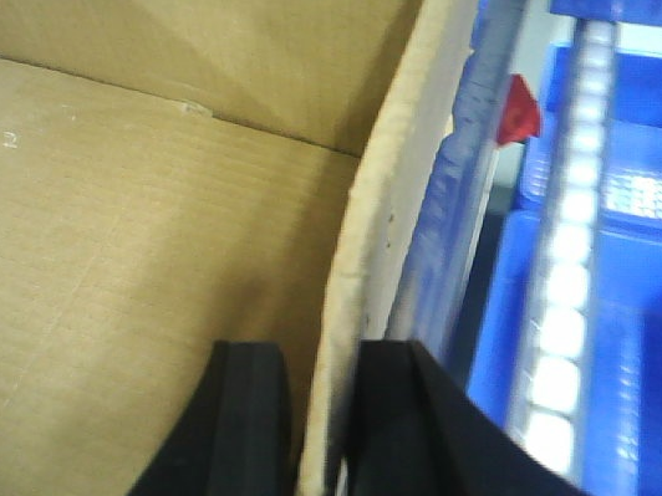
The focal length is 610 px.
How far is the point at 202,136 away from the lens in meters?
0.346

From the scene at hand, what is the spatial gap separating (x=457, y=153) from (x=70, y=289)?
0.250 meters

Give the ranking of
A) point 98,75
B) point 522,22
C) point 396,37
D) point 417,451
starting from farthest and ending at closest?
point 522,22 > point 98,75 > point 396,37 > point 417,451

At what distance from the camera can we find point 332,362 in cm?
9.4

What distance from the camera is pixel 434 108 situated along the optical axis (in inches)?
6.08

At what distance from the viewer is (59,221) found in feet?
1.054

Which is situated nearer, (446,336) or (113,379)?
(113,379)

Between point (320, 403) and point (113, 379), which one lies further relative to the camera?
point (113, 379)

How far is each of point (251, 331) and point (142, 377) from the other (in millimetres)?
53

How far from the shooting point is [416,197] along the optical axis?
186mm

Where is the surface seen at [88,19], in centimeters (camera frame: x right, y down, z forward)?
(-12.6, -12.0, 31.5)

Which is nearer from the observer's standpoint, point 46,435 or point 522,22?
point 46,435

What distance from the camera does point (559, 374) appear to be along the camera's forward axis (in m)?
0.374

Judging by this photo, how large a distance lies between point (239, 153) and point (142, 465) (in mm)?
166

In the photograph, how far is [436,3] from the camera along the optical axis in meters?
0.128

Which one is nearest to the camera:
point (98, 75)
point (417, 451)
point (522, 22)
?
point (417, 451)

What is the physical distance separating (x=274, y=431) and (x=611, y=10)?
22.61 inches

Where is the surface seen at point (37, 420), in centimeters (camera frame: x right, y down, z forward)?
(-12.9, 7.6, 27.4)

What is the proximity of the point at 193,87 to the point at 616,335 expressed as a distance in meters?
0.793

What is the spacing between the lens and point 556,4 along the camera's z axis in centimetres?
54.0

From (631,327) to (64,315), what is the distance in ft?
2.776

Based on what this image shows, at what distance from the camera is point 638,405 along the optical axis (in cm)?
87.2

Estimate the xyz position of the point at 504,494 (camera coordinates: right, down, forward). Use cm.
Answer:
(1.9, 2.7, 6.9)
